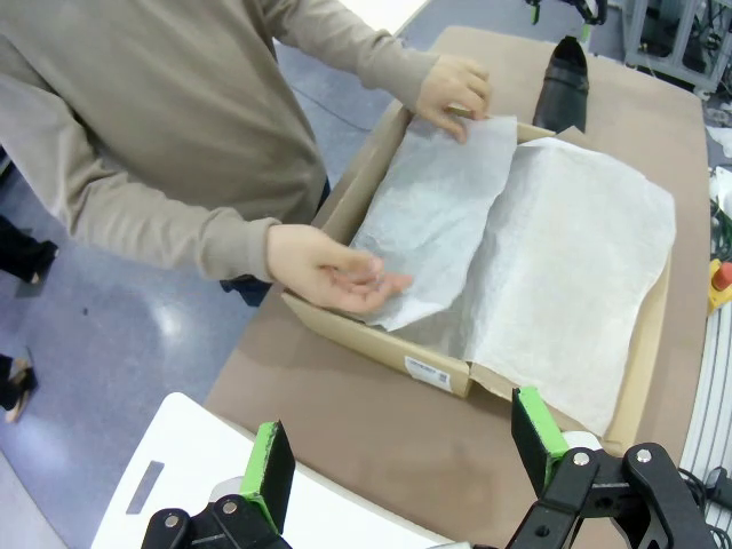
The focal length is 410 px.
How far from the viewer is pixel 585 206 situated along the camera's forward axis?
46.0cm

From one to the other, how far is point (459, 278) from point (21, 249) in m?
2.722

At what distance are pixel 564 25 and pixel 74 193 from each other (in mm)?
2780

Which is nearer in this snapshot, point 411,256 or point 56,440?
point 411,256

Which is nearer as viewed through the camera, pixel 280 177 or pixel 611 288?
pixel 611 288

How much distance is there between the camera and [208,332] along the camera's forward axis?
1705mm

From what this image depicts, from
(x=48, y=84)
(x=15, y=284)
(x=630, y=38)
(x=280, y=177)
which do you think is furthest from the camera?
(x=15, y=284)

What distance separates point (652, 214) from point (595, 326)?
0.188 metres

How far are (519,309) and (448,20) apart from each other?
2565 millimetres

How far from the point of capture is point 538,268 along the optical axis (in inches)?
16.08

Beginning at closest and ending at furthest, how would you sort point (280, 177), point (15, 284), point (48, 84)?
point (48, 84), point (280, 177), point (15, 284)

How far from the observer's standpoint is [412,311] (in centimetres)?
40.8

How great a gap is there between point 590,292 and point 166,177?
0.567 meters

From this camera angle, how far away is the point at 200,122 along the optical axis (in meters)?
0.491

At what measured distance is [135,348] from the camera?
1.749 m

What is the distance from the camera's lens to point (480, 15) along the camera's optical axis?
2.250m

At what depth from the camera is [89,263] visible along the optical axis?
80.90 inches

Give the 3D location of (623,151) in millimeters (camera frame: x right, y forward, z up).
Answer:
(435, 584, 219)

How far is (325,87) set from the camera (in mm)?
2123

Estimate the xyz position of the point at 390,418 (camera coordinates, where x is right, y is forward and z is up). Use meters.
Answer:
(0.029, 0.474, -0.162)

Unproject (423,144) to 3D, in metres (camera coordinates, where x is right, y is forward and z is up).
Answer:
(0.075, 0.517, 0.177)

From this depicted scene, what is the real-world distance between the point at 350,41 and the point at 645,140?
52.7 cm

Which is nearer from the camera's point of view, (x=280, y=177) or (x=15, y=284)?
(x=280, y=177)
